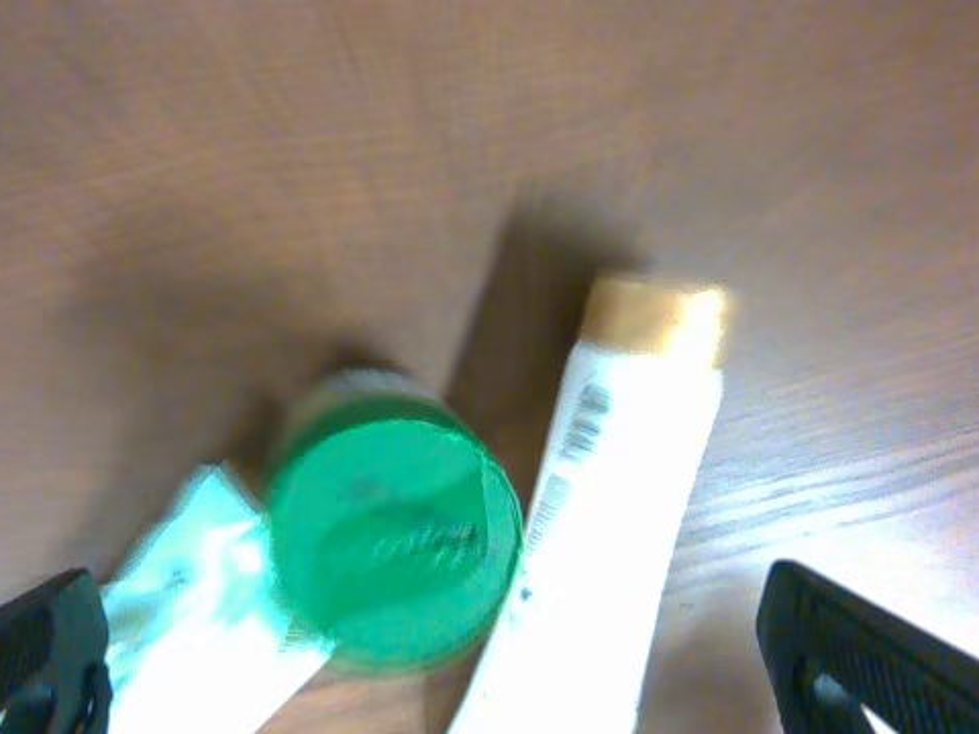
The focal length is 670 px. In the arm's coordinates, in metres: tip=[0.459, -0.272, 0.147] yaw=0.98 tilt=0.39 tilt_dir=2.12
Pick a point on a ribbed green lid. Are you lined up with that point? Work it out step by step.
Ribbed green lid: at (390, 502)
Going straight down, the gripper lands at: (385, 479)
Gap right in the image ≈ 0.002 m
Gap up in the image ≈ -0.006 m
Image right, in the arm's axes = (cos(yaw), sin(yaw)) = (cos(0.98), sin(0.98)) = (0.557, 0.830)
Image up, in the arm's axes = (-sin(yaw), cos(yaw)) = (-0.830, 0.557)
Move = gap right · image right + gap up · image up = 0.002 · (0.557, 0.830) + (-0.006) · (-0.830, 0.557) = (0.006, -0.002) m
Target = tip + move = (0.459, -0.272) + (0.006, -0.002) = (0.465, -0.274) m
Distance to move = √(0.006² + (-0.002)²) = 0.006 m
Lined up (within 0.02 m)? 0.006 < 0.02, so yes
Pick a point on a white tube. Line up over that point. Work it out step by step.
White tube: at (559, 673)
Going straight down, the gripper lands at: (385, 479)
Gap right in the image ≈ 0.064 m
Gap up in the image ≈ -0.081 m
Image right, in the arm's axes = (cos(yaw), sin(yaw)) = (cos(0.98), sin(0.98)) = (0.557, 0.830)
Image up, in the arm's axes = (-sin(yaw), cos(yaw)) = (-0.830, 0.557)
Move = gap right · image right + gap up · image up = 0.064 · (0.557, 0.830) + (-0.081) · (-0.830, 0.557) = (0.103, 0.008) m
Target = tip + move = (0.459, -0.272) + (0.103, 0.008) = (0.562, -0.264) m
Distance to move = √(0.103² + 0.008²) = 0.103 m
Already lined up (within 0.02 m)? 0.103 ≥ 0.02, so no
